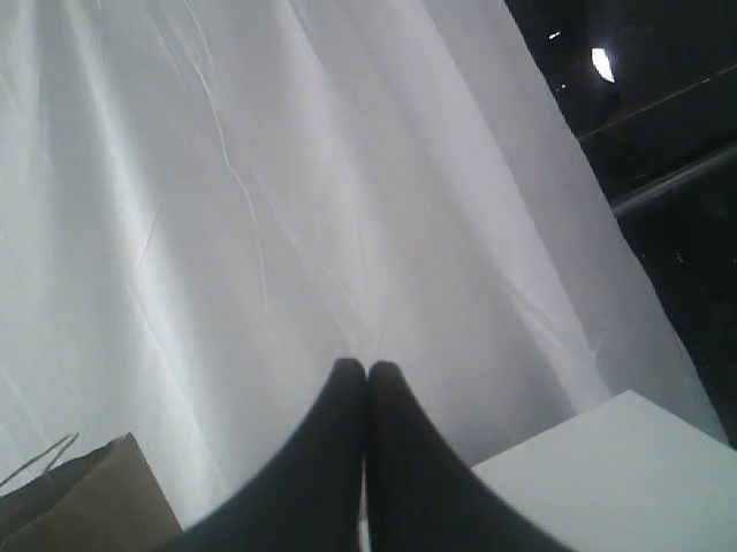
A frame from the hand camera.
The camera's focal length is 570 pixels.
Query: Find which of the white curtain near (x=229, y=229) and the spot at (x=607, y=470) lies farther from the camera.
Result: The white curtain near (x=229, y=229).
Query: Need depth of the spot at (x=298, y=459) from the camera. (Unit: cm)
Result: Around 7.8 centimeters.
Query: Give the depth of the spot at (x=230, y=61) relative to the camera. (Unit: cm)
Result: Around 81.4 centimeters.
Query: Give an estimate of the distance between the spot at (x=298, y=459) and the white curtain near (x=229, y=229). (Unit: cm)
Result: Around 78.1 centimeters.
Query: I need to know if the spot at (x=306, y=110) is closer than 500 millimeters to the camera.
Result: No.
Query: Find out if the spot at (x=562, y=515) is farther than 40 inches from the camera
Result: No.
